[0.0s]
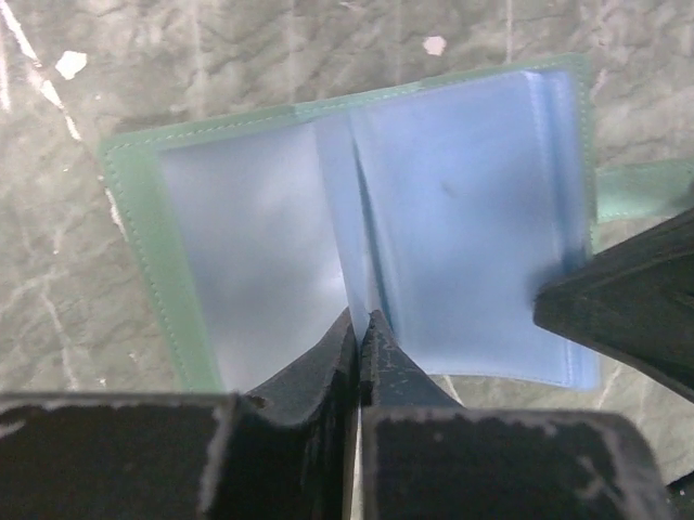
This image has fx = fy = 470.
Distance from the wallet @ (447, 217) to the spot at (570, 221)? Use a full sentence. The spot at (570, 221) and the wallet @ (447, 217) sit about 4 cm from each other.
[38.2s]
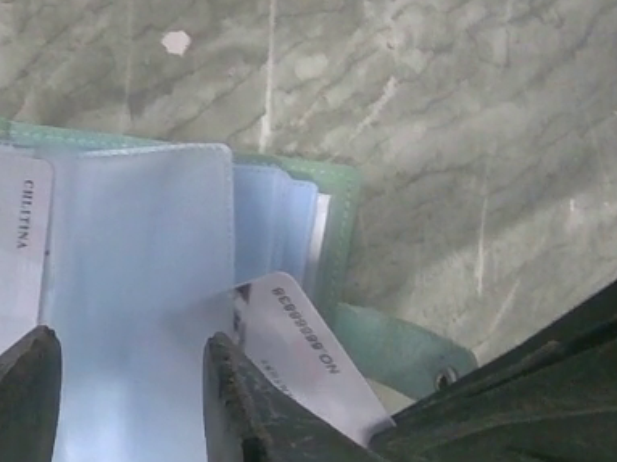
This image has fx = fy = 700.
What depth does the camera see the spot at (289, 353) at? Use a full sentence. Seen from the camera, the spot at (289, 353) lies at a depth of 16 cm.
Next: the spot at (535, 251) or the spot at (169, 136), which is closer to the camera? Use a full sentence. When the spot at (535, 251) and the spot at (169, 136) are compared by distance to the camera, the closer is the spot at (169, 136).
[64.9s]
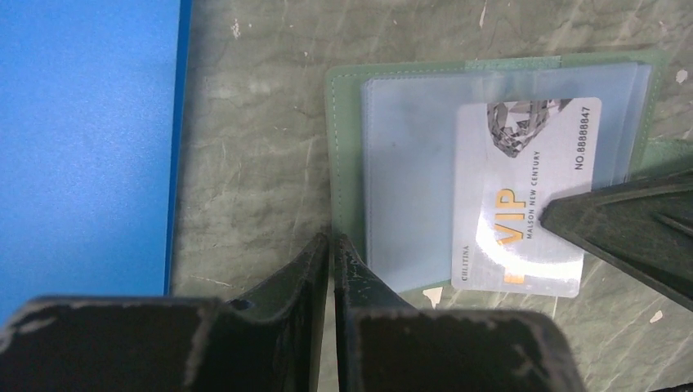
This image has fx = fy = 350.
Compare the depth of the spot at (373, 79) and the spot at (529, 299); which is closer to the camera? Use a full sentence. In this photo, of the spot at (373, 79) and the spot at (529, 299), the one closer to the camera is the spot at (373, 79).
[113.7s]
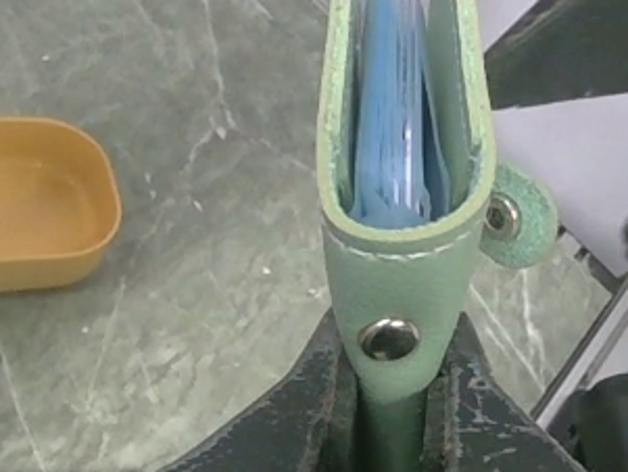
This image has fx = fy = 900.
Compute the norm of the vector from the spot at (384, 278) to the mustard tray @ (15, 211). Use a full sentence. From the spot at (384, 278) to the mustard tray @ (15, 211) it is 53 cm.
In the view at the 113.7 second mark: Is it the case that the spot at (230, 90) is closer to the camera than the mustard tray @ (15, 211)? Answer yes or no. no
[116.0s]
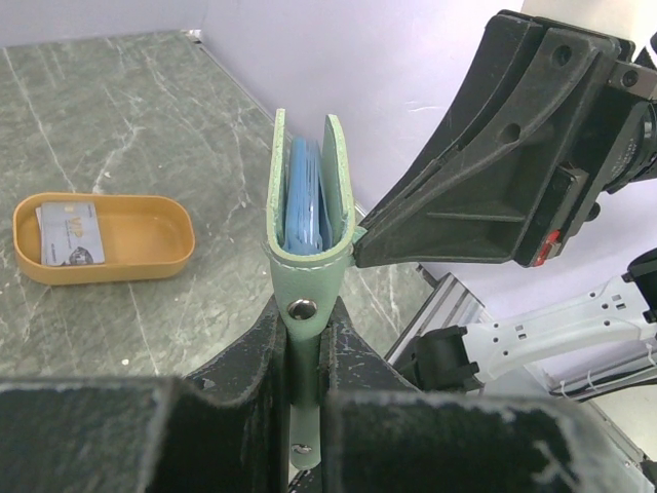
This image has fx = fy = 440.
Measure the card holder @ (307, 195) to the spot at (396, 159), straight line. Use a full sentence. The direct distance between the card holder @ (307, 195) and the spot at (396, 159) works out to 73 cm.
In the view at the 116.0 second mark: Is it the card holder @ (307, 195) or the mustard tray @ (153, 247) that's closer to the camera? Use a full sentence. Between the card holder @ (307, 195) and the mustard tray @ (153, 247), the one more in the foreground is the card holder.
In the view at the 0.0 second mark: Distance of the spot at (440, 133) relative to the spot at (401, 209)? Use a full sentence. The spot at (401, 209) and the spot at (440, 133) sit about 3 cm from each other.
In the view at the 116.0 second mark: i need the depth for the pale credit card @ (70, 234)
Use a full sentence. The distance from the camera to the pale credit card @ (70, 234) comes out to 50 cm.
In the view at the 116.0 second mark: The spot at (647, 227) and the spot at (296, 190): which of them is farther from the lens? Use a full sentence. Out of the spot at (647, 227) and the spot at (296, 190), the one further from the camera is the spot at (647, 227).
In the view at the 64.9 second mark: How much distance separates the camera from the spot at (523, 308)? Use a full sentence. The spot at (523, 308) sits 20 cm from the camera.
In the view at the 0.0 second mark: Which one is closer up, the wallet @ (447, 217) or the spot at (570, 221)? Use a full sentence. In the comparison between the wallet @ (447, 217) and the spot at (570, 221), the closer to the camera is the spot at (570, 221).
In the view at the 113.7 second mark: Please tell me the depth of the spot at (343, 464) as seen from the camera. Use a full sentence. The camera sees the spot at (343, 464) at a depth of 8 cm.
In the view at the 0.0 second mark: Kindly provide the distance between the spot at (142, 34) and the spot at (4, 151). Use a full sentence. Taking depth into account, the spot at (142, 34) and the spot at (4, 151) are 5 cm apart.
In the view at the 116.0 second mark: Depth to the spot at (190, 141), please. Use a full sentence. The spot at (190, 141) has a depth from the camera of 72 cm.
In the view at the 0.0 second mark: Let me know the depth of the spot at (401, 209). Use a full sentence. The distance from the camera to the spot at (401, 209) is 15 cm.
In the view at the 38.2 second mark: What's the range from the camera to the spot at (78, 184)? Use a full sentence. The spot at (78, 184) sits 18 cm from the camera.
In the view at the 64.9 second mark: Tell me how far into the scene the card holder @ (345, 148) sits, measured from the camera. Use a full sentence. The camera sees the card holder @ (345, 148) at a depth of 14 cm.
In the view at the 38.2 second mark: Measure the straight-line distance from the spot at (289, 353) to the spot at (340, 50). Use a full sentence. Between the spot at (289, 353) and the spot at (340, 50), the distance is 9 cm.
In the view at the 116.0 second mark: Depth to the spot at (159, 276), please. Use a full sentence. The distance from the camera to the spot at (159, 276) comes out to 55 cm.
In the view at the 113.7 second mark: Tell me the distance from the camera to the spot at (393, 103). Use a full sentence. The picture puts the spot at (393, 103) at a depth of 11 cm.
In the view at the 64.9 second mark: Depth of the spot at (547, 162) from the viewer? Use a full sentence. The camera sees the spot at (547, 162) at a depth of 14 cm.
